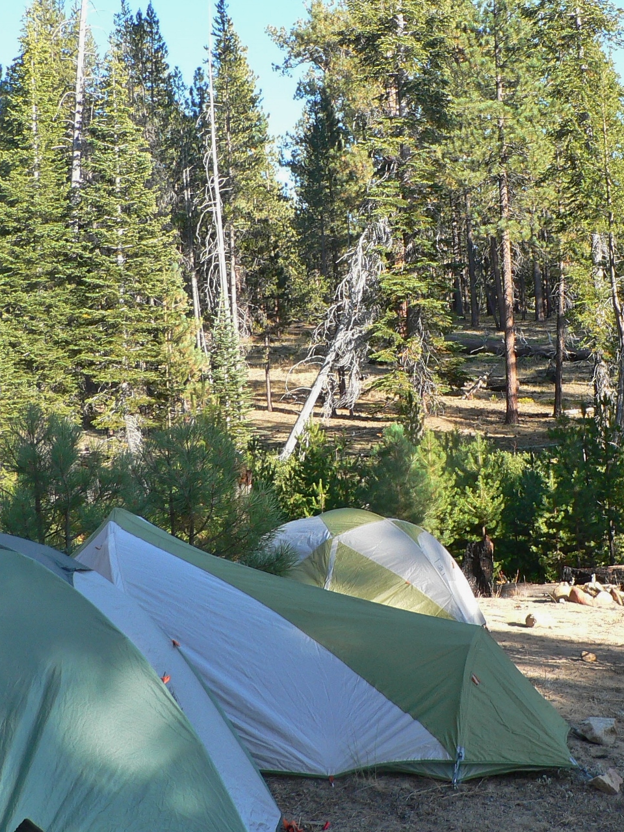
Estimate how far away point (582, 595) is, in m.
9.36
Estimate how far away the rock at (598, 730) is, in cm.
497.3
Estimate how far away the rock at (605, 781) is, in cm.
430.1
